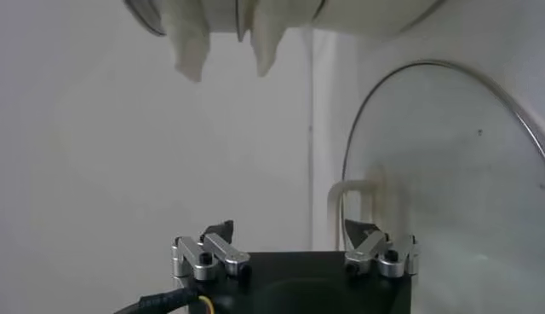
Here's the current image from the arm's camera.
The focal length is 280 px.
Checking: how far is pixel (413, 151) from the lid near (443, 171)? 3.7 centimeters
Checking: how far is pixel (8, 147) from pixel (511, 84)? 73.3 centimeters
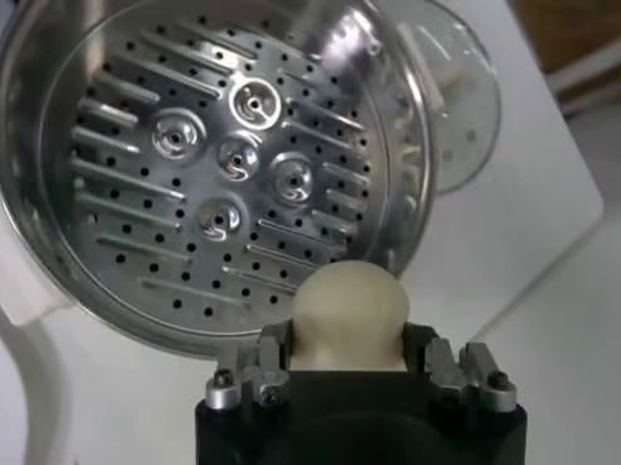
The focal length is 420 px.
Checking: how far is pixel (0, 406) from pixel (247, 78)? 37.7 centimeters
Checking: how far is pixel (567, 268) from pixel (76, 123)? 67.0 centimeters
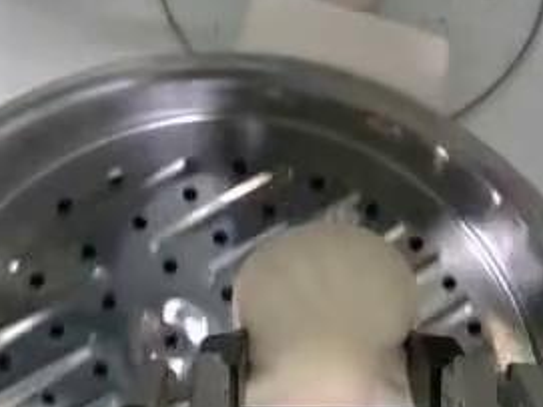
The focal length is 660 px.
Checking: how far is the perforated steel tray near (51, 363) from pixel (65, 327)? 1.6 centimeters
Checking: how far is pixel (103, 59) from pixel (311, 175)? 21.2 centimeters
